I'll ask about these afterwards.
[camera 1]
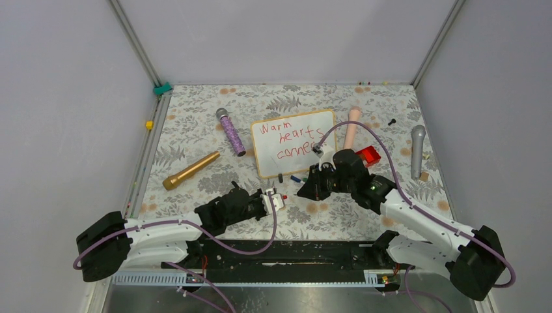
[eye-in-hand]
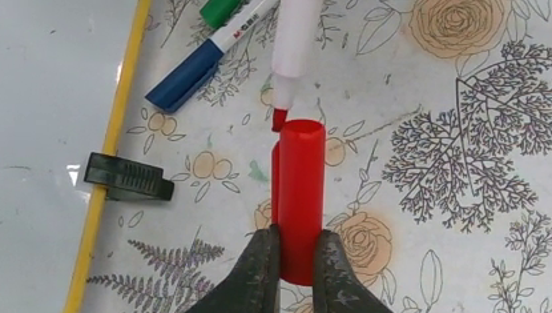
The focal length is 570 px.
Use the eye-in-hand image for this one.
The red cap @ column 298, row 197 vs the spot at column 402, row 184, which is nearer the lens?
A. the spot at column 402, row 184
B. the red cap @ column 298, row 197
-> B.
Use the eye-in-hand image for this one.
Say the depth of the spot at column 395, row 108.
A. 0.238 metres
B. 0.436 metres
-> A.
